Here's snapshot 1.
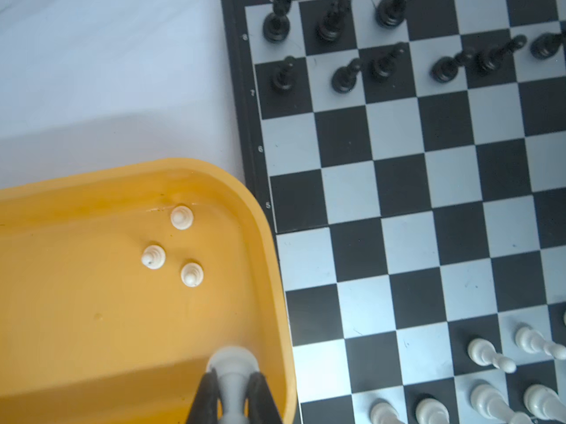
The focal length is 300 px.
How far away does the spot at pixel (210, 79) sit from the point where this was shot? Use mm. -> Around 216 mm.
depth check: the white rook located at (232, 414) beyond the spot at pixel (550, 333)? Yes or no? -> No.
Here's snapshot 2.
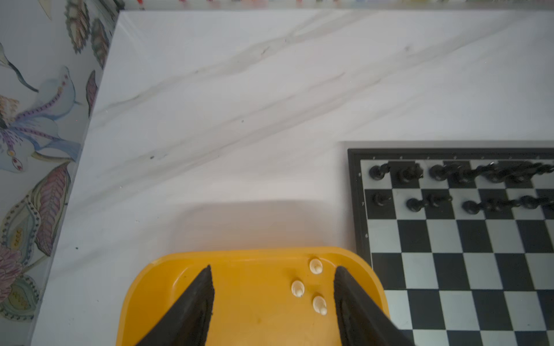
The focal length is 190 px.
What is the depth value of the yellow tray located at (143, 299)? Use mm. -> Maybe 197 mm.
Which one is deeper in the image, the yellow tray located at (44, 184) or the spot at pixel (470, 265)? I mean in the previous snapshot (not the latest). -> My answer is the spot at pixel (470, 265).
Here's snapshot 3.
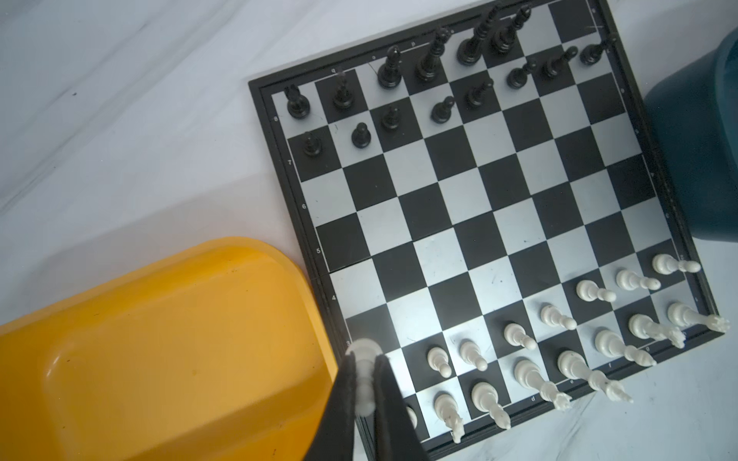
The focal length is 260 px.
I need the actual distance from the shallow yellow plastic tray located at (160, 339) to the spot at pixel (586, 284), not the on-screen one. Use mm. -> Best guess: 354 mm.
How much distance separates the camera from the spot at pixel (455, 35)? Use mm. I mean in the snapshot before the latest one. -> The depth is 331 mm.
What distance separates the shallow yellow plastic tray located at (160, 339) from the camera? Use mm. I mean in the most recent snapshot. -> Around 216 mm.
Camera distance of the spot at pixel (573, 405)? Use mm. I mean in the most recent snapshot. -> Looks like 234 mm.
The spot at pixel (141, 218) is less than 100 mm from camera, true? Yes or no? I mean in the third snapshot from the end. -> No.
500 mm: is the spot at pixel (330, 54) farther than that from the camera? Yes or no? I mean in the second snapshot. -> No.
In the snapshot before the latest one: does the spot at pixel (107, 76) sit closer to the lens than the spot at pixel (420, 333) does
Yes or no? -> No.
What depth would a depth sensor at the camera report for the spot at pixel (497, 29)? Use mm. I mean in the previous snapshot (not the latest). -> About 333 mm from the camera.
